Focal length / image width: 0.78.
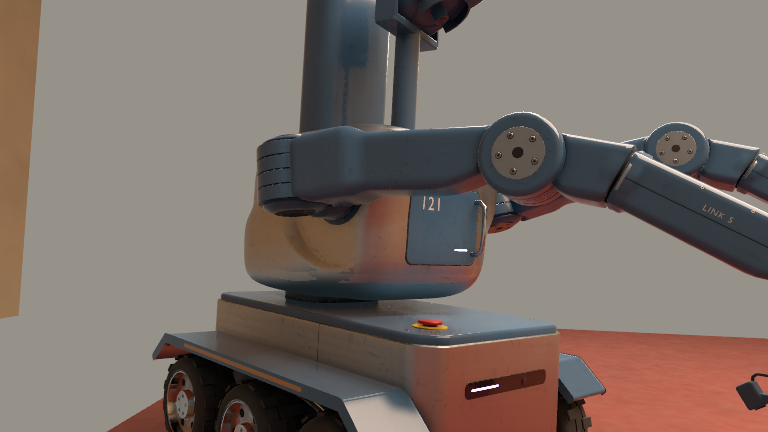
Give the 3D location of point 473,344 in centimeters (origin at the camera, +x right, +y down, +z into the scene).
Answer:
(11.5, 16.5, 77.4)

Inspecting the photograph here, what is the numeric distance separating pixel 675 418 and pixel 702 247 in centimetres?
99.9

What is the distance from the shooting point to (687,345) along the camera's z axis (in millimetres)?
2626

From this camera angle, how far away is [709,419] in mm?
1412

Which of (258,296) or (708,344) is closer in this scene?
(258,296)

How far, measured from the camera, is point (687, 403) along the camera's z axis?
156.1 cm

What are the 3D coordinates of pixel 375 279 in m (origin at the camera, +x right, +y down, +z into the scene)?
(-0.012, 0.091, 0.865)

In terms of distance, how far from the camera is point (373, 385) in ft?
2.473

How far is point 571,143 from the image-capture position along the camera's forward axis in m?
0.650

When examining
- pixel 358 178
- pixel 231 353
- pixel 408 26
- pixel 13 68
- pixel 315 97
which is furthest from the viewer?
pixel 13 68

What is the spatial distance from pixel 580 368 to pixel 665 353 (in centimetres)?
160.9

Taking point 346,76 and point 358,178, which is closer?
point 358,178

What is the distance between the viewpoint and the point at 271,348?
0.960 metres

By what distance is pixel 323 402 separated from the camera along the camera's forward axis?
0.702 metres

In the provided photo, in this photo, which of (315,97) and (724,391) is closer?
(315,97)

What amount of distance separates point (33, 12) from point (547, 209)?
2.648 m

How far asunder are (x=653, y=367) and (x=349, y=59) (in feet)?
5.261

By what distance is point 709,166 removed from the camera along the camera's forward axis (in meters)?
0.957

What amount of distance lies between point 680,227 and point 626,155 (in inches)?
3.53

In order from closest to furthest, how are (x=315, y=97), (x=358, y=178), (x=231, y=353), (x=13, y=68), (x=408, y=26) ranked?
(x=358, y=178) < (x=231, y=353) < (x=408, y=26) < (x=315, y=97) < (x=13, y=68)

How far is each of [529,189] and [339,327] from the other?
349 mm

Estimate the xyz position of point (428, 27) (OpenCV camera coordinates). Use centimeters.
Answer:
(7.6, -32.3, 103.1)

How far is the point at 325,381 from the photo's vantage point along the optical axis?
761 mm
